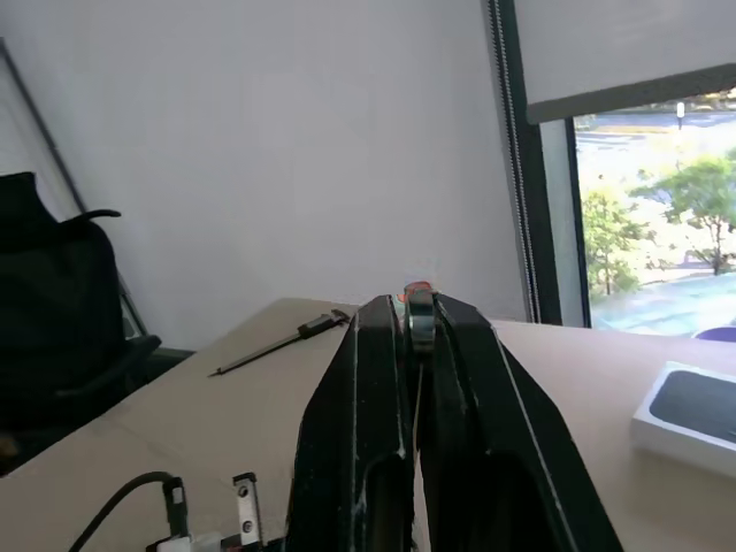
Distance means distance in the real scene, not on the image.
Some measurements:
- line length the point at column 504, row 365 to the point at column 461, row 127: 803 millimetres
- farther from camera (the point at column 353, row 335 vs the point at column 259, row 355): the point at column 259, row 355
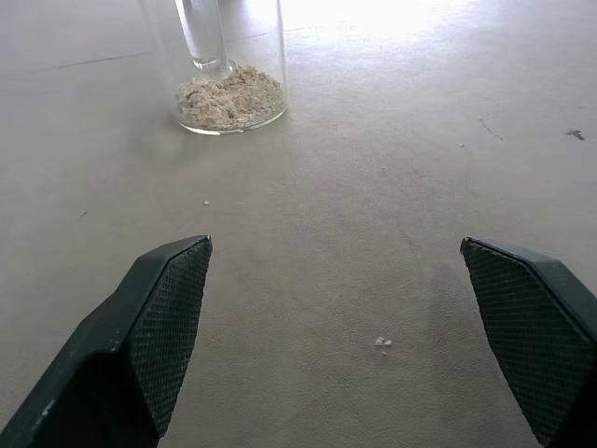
- line length the point at column 439, row 169 to the point at column 316, row 199: 53 millimetres
- farther from camera (the point at column 499, row 286 vs the point at column 217, row 211): the point at column 217, row 211
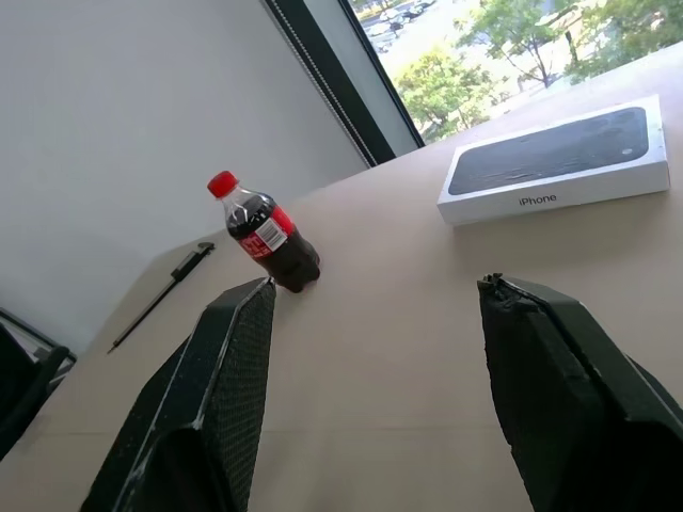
- line length the point at column 401, row 425 to the point at column 245, row 430: 232 millimetres
- farther from camera (the point at column 376, row 112 vs the point at column 519, row 287): the point at column 376, row 112
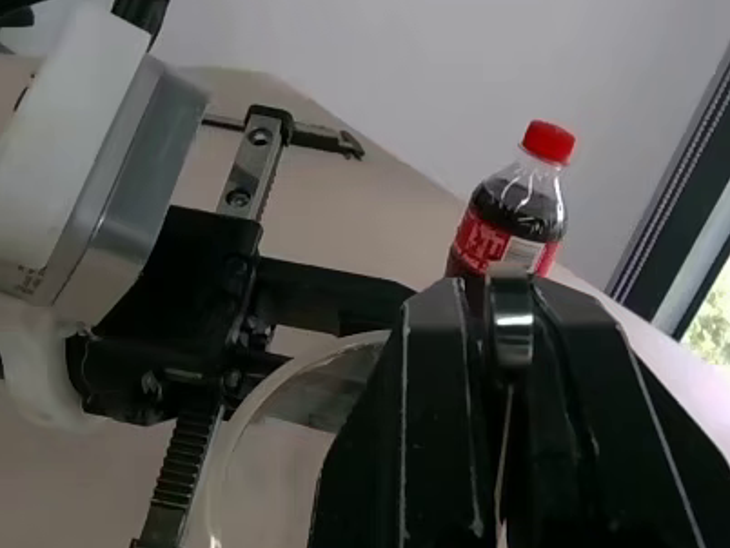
- line length the point at column 180, row 539 to the point at column 146, row 158: 92 millimetres
- farther from camera (the point at column 180, row 539 vs the point at column 505, row 332): the point at column 180, row 539
